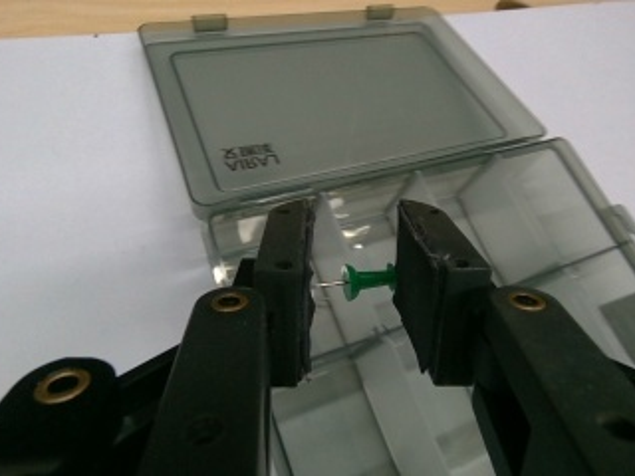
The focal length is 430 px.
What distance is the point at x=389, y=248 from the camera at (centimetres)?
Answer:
22.4 cm.
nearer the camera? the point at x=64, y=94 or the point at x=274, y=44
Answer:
The point at x=64, y=94.
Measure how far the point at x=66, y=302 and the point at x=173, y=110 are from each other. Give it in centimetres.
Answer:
10.5 cm.
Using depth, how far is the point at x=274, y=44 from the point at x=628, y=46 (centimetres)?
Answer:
30.9 cm.
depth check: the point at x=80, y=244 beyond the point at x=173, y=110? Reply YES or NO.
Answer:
NO.
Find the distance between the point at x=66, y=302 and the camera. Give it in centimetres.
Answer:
18.1 cm.
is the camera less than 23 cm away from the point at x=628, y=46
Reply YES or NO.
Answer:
NO.
